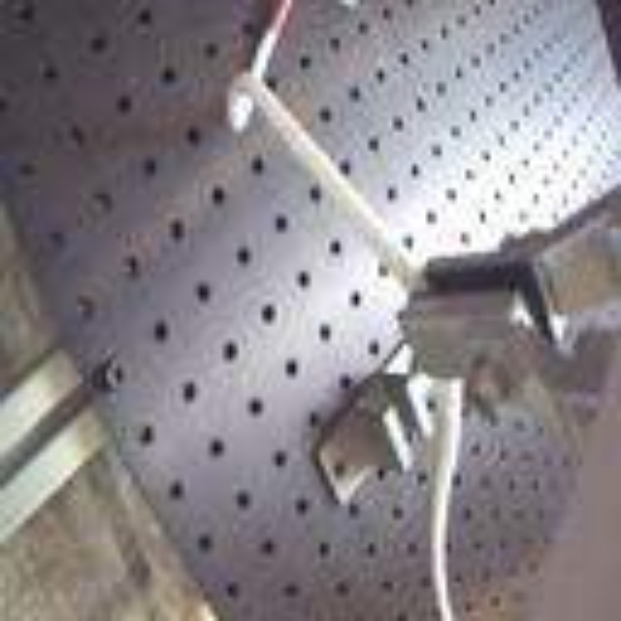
quick q: pixel (x=560, y=21) farther from cam than pixel (x=36, y=385)?
Answer: yes
Would pixel (x=274, y=298) be more than 0.1 meters from the camera in this shot?
Answer: yes
i need the depth for pixel (x=133, y=152)
Reply in plain English.
Answer: It's roughly 0.211 meters from the lens.
Hey, which is nearer the camera, pixel (x=196, y=293) or pixel (x=419, y=565)? Reply in plain English.
Answer: Pixel (x=196, y=293), I think.
what is distance of pixel (x=468, y=133) to the camera
Reply in plain English.
Answer: Depth: 0.337 meters.
What's the distance between pixel (x=419, y=565) and pixel (x=468, y=133)? Reply in plain English.
Answer: About 0.222 meters apart.
Any idea how far pixel (x=196, y=293) is from pixel (x=274, y=298)? Reply in plain English.
Answer: About 0.040 meters, straight-line.
